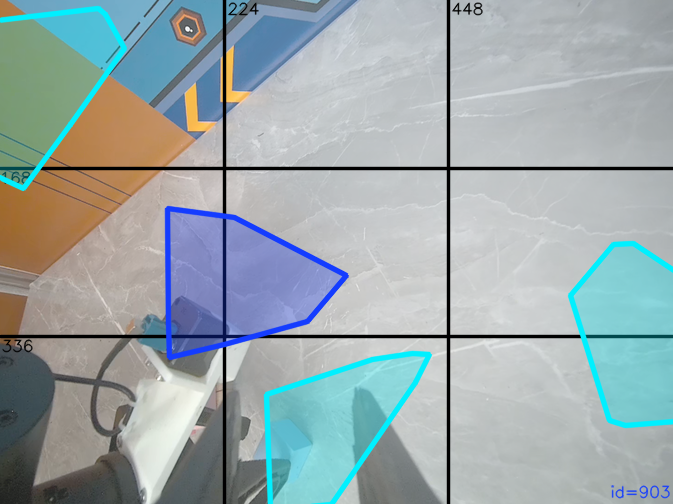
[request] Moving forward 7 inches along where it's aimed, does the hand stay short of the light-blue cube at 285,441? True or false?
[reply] False
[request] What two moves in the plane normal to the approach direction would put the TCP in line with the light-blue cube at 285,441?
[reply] 0.3 inches left / 6.3 inches down
